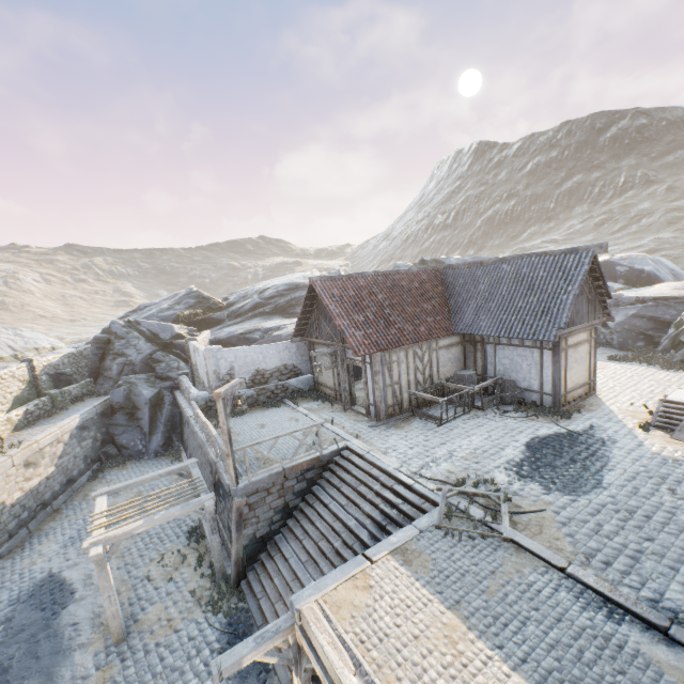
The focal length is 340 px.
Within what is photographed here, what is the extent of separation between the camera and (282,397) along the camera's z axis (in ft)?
58.3

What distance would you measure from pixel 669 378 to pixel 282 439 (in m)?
17.2

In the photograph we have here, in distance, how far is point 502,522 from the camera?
748 cm

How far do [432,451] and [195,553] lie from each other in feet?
30.2

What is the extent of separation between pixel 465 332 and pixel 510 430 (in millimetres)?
4538

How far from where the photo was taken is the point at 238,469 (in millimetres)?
11156

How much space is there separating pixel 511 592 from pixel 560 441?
6.38 m

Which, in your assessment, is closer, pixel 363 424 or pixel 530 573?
pixel 530 573

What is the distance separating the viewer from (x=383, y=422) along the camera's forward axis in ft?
44.4

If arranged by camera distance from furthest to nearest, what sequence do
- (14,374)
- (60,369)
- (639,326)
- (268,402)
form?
(60,369), (639,326), (14,374), (268,402)

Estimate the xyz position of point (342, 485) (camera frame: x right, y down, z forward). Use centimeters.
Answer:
(2, 463, 1101)

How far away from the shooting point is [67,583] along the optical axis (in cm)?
1151

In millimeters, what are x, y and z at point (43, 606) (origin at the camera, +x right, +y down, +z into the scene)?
(-9328, 8260, 10680)

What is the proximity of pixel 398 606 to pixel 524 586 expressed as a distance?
232 centimetres

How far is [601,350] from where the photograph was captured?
21.2 m

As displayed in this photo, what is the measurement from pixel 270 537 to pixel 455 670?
739 centimetres

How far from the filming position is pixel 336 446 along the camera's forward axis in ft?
40.0

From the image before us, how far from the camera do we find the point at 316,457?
38.0 ft

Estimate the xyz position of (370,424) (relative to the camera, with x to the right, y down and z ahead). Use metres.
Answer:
(1.11, 3.26, 13.45)

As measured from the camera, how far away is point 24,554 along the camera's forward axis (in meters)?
13.1

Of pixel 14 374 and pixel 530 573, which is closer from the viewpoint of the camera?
pixel 530 573

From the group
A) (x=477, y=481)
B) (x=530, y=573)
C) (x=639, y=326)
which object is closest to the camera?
(x=530, y=573)

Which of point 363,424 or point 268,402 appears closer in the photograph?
point 363,424
